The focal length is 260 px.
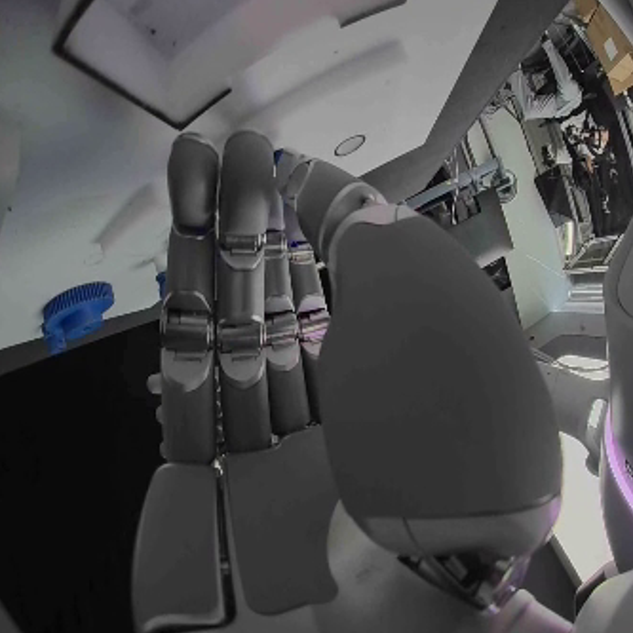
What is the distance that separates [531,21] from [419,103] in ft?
0.286

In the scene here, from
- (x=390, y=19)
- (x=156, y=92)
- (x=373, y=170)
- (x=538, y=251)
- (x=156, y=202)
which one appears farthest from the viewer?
(x=538, y=251)

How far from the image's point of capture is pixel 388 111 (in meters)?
0.126

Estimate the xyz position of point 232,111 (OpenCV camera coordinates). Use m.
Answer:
(-0.035, -0.063, 0.085)

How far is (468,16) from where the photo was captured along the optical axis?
6.4cm

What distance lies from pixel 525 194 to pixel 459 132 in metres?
3.392

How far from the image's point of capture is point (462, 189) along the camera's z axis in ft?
4.212

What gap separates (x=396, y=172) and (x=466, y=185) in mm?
1340

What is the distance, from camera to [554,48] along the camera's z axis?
931 millimetres

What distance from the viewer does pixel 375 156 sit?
0.644 feet

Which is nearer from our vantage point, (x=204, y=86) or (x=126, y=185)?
(x=204, y=86)

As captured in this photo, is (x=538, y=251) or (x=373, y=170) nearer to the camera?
(x=373, y=170)

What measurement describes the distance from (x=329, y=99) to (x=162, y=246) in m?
0.133

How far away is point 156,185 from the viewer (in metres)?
0.102

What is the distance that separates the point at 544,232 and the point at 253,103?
3.817 meters

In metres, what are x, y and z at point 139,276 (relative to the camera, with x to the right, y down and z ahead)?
(-0.159, -0.023, 0.200)

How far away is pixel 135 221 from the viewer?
113 mm

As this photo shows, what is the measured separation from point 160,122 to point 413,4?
9.7 cm

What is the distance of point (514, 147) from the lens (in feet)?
7.394

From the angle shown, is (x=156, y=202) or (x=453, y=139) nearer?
(x=156, y=202)

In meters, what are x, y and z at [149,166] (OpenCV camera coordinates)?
(-0.072, -0.047, 0.088)

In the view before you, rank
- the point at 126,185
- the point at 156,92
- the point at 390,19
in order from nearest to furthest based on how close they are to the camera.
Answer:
the point at 156,92 → the point at 390,19 → the point at 126,185

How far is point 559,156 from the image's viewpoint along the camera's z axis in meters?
1.547
